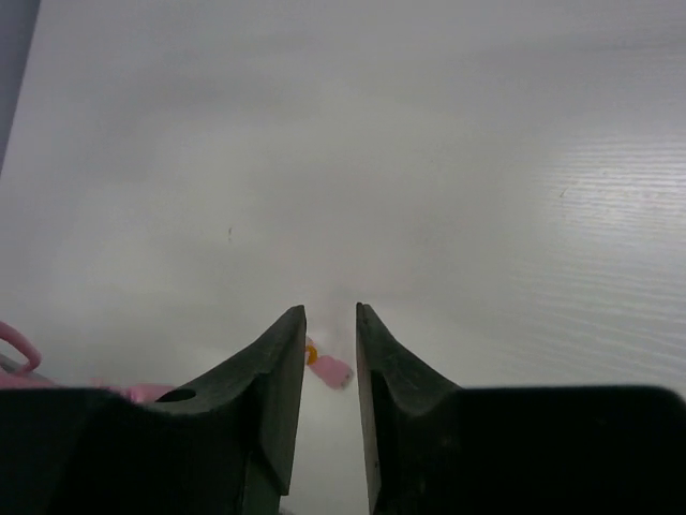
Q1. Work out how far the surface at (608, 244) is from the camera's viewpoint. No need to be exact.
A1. 9 inches from the camera.

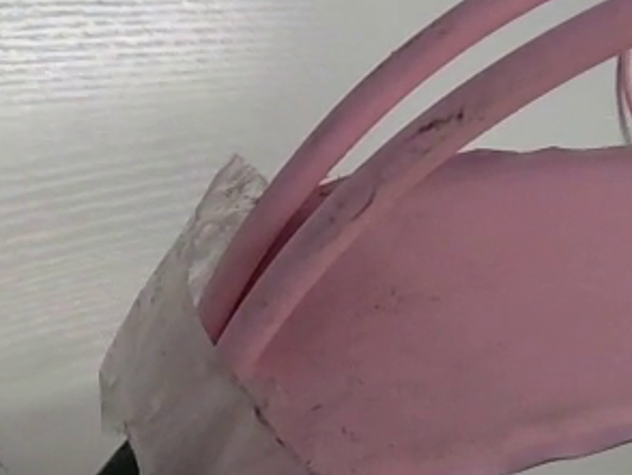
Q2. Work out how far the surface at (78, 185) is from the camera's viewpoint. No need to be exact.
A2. 10 inches from the camera.

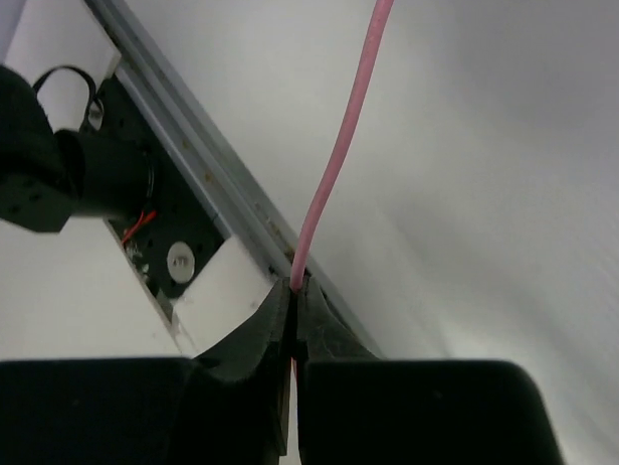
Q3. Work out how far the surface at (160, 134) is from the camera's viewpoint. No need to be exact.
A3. 12 inches from the camera.

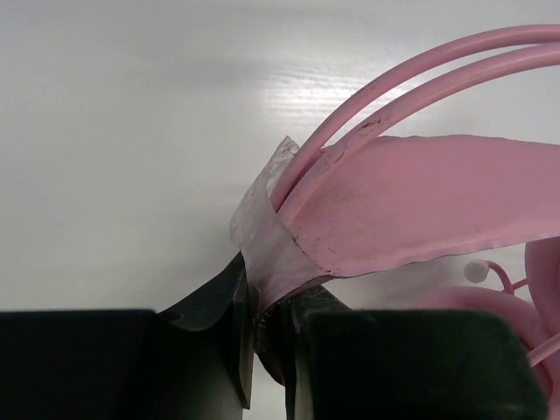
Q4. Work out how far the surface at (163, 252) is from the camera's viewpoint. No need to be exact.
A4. 10 inches from the camera.

